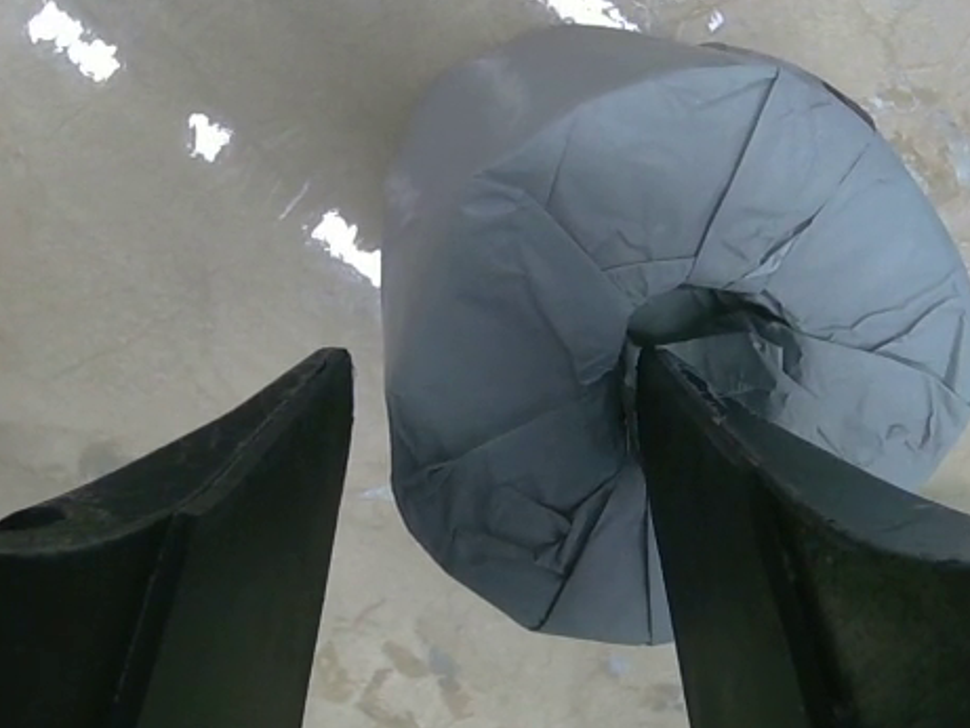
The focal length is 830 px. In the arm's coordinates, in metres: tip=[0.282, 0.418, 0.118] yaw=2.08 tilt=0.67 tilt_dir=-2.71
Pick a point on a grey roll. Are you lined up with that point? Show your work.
Grey roll: at (604, 194)
Going straight down, the gripper lands at: (490, 360)
Gap right in the image ≈ 0.017 m
Gap up in the image ≈ 0.032 m
Image right, in the arm's axes = (cos(yaw), sin(yaw)) = (cos(2.08), sin(2.08)) = (-0.487, 0.873)
Image up, in the arm's axes = (-sin(yaw), cos(yaw)) = (-0.873, -0.487)
Move = gap right × image right + gap up × image up = 0.017 × (-0.487, 0.873) + 0.032 × (-0.873, -0.487) = (-0.036, -0.001) m
Target = tip + move = (0.282, 0.418) + (-0.036, -0.001) = (0.246, 0.417) m
Length of the move = √((-0.036)² + (-0.001)²) = 0.036 m
Lined up (within 0.02 m)? 0.036 ≥ 0.02, so no
